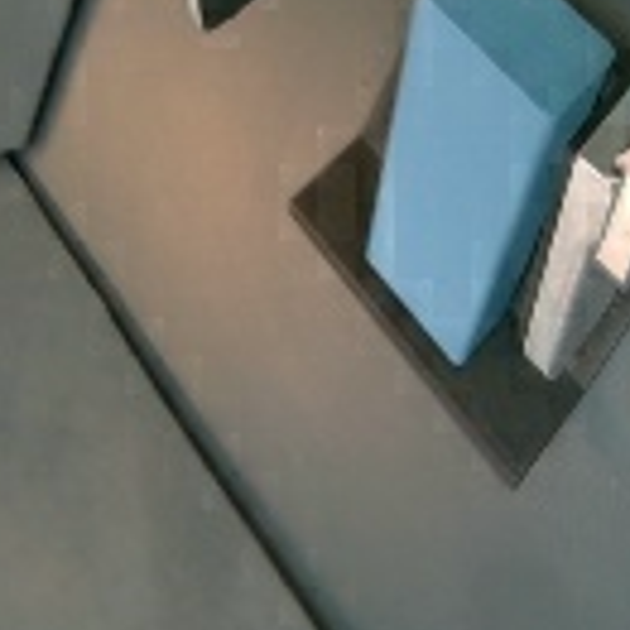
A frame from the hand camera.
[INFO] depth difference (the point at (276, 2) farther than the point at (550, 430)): 6.7 cm.
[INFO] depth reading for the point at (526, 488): 29.8 cm.
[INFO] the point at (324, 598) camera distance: 35.7 cm.
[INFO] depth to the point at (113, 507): 36.9 cm.
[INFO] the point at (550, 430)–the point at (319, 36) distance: 15.9 cm.
